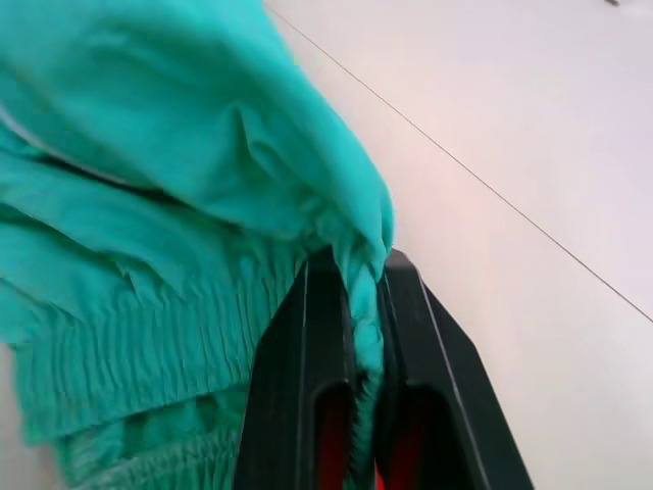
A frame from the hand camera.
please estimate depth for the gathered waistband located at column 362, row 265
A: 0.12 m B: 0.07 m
B
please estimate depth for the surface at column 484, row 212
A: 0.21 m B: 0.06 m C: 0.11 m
A
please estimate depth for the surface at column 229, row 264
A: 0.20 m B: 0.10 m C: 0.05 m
B
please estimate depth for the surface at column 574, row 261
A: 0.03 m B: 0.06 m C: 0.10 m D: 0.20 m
D
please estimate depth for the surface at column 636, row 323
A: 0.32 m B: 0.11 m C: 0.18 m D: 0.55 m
C
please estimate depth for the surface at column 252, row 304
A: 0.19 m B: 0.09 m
B
